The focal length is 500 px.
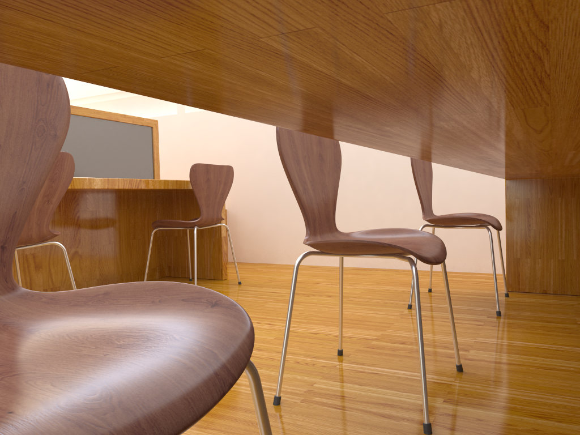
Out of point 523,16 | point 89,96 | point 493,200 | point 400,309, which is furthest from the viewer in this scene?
point 89,96

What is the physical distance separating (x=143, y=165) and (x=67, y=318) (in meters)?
2.73

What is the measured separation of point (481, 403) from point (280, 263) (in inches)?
104

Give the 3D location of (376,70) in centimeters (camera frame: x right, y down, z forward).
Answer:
(4, -7, 24)

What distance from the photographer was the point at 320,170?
4.62ft

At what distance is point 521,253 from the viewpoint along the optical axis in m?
2.46

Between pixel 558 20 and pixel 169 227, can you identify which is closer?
pixel 558 20

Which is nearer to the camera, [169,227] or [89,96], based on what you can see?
[169,227]

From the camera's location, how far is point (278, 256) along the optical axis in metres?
3.76

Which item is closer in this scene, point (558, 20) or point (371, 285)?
point (558, 20)

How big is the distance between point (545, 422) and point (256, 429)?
24.5 inches

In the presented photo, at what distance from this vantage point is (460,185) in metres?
3.14

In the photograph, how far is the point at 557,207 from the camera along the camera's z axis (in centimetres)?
238

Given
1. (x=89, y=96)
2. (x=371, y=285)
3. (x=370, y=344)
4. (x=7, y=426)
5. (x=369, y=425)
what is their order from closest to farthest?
1. (x=7, y=426)
2. (x=369, y=425)
3. (x=370, y=344)
4. (x=371, y=285)
5. (x=89, y=96)

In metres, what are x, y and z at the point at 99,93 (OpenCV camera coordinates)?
(-1.72, -1.12, 4.55)

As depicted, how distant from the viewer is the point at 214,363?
17.0 inches

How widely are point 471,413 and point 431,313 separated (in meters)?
0.97

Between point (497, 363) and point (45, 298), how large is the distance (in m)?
1.29

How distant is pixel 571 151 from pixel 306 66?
0.71 meters

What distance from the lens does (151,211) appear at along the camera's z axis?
3.16 m

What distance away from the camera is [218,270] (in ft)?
10.1

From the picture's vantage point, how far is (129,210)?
3005mm

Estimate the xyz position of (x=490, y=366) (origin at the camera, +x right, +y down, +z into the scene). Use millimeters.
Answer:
(575, 426, 1439)
